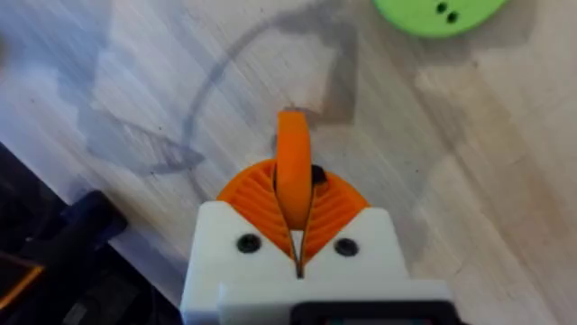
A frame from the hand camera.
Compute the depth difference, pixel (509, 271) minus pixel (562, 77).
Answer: 6.7 centimetres.
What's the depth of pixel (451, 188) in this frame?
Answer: 26.1 centimetres.
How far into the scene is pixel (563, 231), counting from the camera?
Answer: 26.4 centimetres.
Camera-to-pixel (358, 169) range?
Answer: 26.5 centimetres.
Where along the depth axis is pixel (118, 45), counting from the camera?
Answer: 24.8 centimetres.
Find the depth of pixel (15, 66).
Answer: 26.5 centimetres.
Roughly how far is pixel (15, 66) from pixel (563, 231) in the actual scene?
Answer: 46.0 centimetres.
